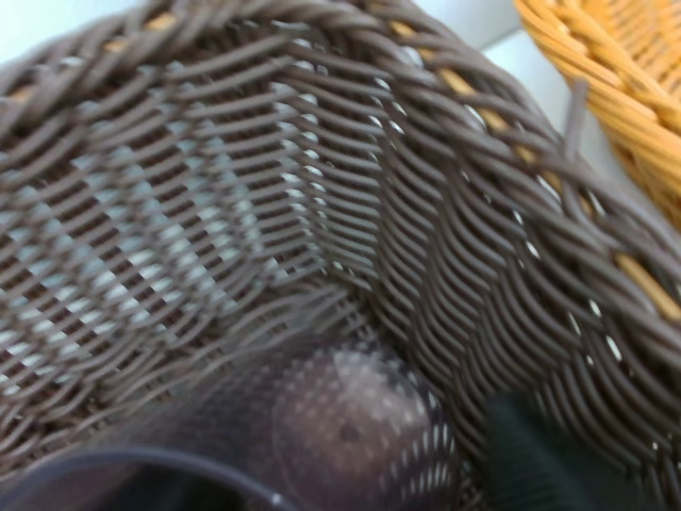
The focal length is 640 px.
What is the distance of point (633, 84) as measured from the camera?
16.5 cm

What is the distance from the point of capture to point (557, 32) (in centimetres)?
17.2

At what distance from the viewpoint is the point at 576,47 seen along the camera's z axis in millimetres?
170

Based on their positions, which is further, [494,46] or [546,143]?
[494,46]

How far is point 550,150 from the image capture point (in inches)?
4.96

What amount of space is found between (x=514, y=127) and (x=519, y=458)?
6.6 centimetres

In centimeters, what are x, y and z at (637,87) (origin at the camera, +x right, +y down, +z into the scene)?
(7.4, -4.3, 16.5)

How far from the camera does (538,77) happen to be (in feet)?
0.81

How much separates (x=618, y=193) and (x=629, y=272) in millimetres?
15

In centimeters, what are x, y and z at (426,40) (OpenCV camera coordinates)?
(1.7, -4.7, 13.9)

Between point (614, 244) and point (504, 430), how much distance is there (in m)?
0.04

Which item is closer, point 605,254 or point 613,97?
point 605,254

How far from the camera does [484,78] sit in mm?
133

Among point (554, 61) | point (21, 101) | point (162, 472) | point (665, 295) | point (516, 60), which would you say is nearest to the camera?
point (162, 472)

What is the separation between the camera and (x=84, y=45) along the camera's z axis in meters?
0.15

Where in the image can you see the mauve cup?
(351, 421)

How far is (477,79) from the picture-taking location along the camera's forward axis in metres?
0.14
